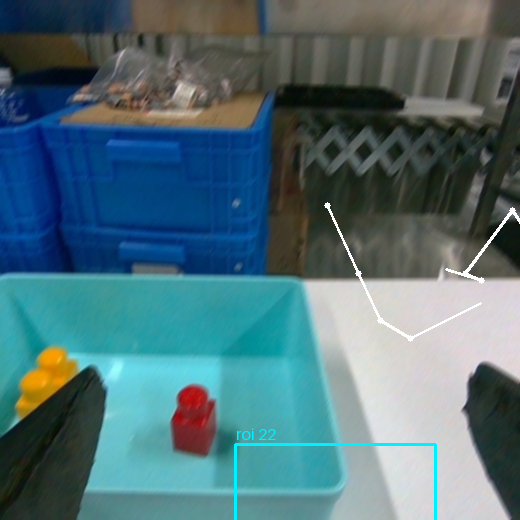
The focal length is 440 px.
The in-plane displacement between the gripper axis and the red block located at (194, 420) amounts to 4.9 centimeters left and 21.4 centimeters down.
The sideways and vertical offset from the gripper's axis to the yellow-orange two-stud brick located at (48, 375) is 17.7 centimeters left and 19.6 centimeters down.
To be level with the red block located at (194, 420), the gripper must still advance 16.8 centimeters.
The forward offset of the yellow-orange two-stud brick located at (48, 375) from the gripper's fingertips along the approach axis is 20.0 centimeters.
